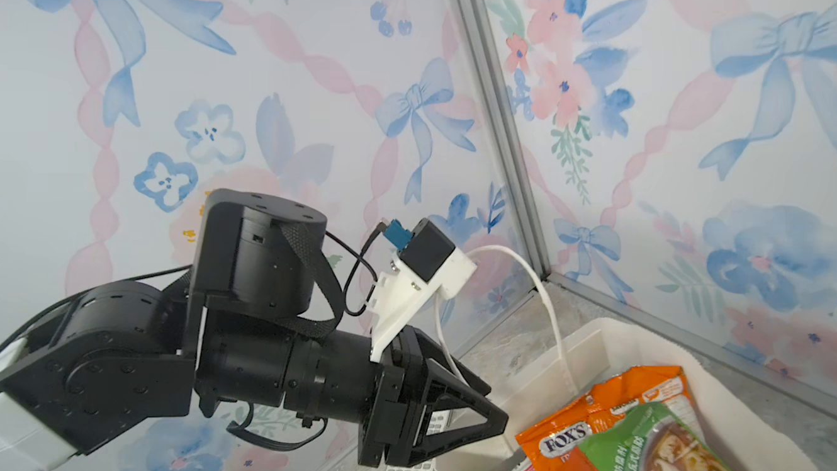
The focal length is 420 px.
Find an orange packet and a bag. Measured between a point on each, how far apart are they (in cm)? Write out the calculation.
Orange packet: at (598, 409), depth ~ 33.0 cm
Bag: at (611, 346), depth ~ 35.5 cm
Gap in the image plane ~ 4.7 cm
Depth gap = 35.5 - 33.0 = 2.5 cm
Straight-line distance = sqrt(gap in the image plane**2 + depth gap**2) = sqrt(4.7**2 + 2.5**2) = 5.3 cm
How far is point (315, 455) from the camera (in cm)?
74.8
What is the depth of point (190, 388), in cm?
24.1
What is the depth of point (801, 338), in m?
0.502
